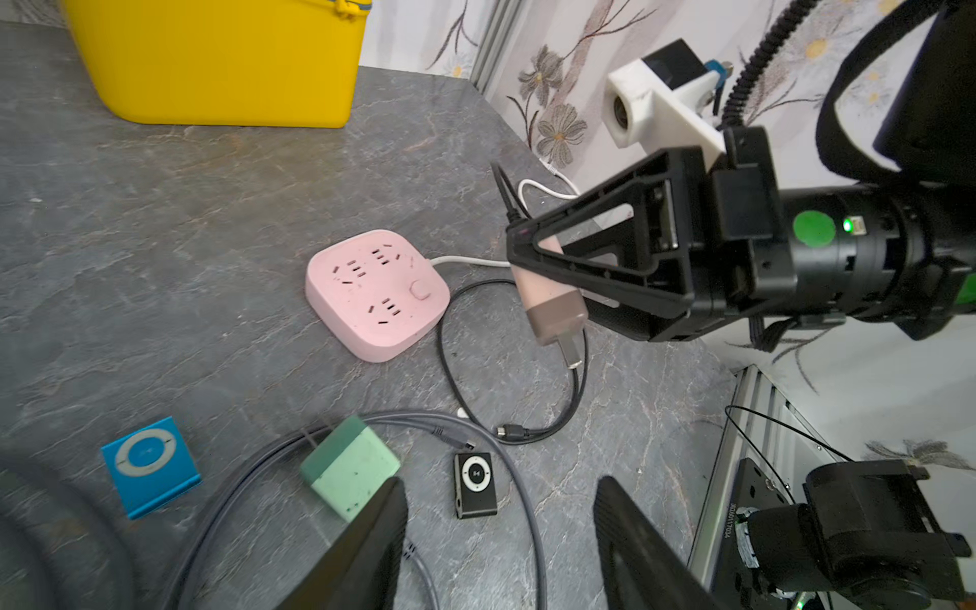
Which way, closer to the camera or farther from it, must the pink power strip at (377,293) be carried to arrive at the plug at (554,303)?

closer

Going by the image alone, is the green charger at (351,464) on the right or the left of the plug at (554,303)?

left

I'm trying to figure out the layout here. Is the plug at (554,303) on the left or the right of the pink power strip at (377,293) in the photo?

right

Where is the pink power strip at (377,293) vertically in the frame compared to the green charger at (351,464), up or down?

up

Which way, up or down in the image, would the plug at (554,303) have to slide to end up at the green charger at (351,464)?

down

